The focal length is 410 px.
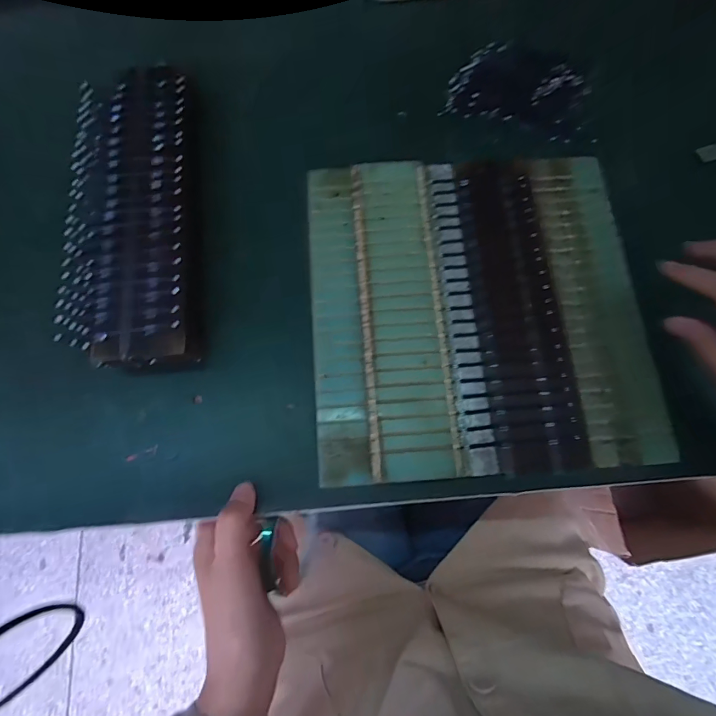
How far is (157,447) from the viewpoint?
302mm

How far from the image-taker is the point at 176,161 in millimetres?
333

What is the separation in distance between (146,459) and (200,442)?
39mm

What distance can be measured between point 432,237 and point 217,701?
34.9 centimetres

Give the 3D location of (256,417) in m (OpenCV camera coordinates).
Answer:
(-0.076, 0.045, 0.311)

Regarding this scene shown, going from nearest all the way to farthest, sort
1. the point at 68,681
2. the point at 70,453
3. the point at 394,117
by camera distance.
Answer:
1. the point at 70,453
2. the point at 394,117
3. the point at 68,681

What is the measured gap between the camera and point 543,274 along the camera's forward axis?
339 millimetres

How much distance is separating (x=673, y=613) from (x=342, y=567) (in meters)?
1.00

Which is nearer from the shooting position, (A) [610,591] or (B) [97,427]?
(B) [97,427]

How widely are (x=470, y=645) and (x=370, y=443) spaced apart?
0.17 metres

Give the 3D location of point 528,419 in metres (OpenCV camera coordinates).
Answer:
(0.127, 0.046, 0.307)

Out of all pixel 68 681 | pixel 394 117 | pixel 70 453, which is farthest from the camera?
pixel 68 681

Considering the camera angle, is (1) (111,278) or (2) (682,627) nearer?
(1) (111,278)

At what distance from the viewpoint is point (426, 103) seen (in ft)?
1.28

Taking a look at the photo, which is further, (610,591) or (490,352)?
(610,591)

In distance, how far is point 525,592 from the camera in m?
0.41

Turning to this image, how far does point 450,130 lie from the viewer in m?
0.38

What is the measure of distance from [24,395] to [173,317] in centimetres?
13.0

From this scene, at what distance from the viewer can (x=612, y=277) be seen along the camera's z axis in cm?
33.9

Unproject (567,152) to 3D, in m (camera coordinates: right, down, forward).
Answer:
(0.190, -0.186, 0.374)

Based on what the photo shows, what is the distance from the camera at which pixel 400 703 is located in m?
0.28

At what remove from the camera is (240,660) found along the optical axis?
247 mm

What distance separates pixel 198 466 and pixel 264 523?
0.227 feet
